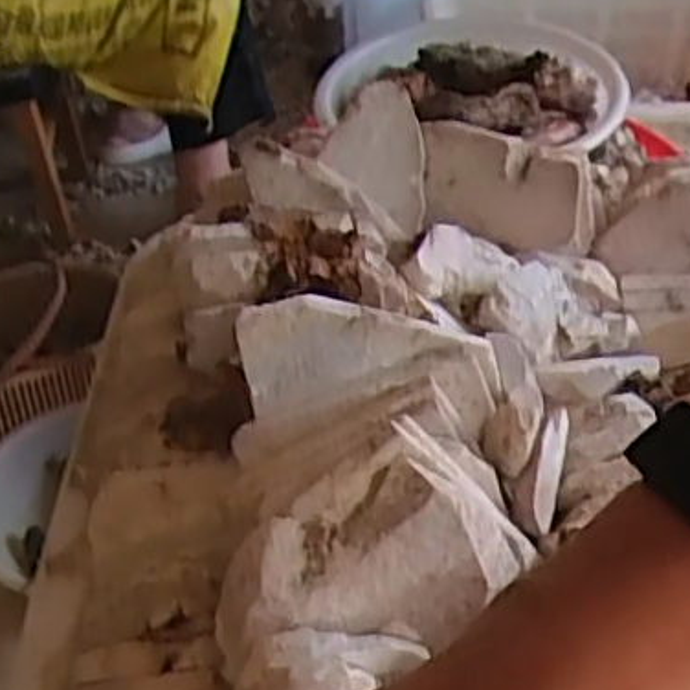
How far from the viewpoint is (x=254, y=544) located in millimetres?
405

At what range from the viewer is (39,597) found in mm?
510

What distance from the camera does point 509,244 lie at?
63.1 centimetres

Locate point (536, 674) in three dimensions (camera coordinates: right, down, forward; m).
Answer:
(0.045, 0.078, 0.251)

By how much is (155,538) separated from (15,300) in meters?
0.961

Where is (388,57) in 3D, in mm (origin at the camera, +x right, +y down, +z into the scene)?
(47, -313, 1147)

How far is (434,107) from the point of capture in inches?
40.48

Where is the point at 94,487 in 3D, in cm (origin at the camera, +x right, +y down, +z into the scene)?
(-12.9, 7.4, 53.6)

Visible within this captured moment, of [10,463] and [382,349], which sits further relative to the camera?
[10,463]

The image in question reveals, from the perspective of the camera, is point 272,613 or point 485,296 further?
point 485,296

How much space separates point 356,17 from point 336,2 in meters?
0.090

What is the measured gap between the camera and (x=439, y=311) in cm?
56.2

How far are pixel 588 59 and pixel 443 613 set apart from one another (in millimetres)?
858

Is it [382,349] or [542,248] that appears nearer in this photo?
[382,349]

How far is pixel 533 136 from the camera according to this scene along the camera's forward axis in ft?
3.244

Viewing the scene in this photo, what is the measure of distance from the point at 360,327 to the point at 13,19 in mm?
1094

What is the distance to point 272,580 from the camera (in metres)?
0.405

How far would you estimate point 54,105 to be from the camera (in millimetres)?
1667

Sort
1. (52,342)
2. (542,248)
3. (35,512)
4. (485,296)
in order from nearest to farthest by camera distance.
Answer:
1. (485,296)
2. (542,248)
3. (35,512)
4. (52,342)

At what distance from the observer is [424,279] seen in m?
0.554

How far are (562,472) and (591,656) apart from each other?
217mm

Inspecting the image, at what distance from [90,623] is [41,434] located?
2.644ft

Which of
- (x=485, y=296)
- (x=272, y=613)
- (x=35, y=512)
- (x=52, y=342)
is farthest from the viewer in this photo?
(x=52, y=342)
